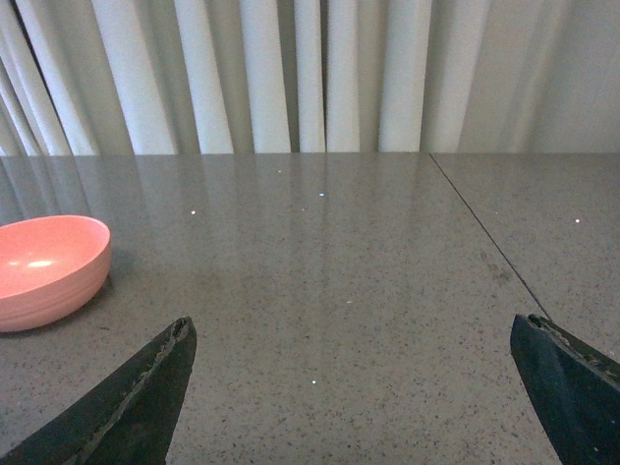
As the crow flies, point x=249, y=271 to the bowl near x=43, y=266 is 8.0 inches.
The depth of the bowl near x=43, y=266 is 15.1 inches.
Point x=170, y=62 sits 26.8 inches from the camera.
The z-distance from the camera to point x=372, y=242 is 17.3 inches.
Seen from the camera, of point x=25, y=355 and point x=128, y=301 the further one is point x=128, y=301.
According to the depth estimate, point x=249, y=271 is 15.6 inches from the camera.
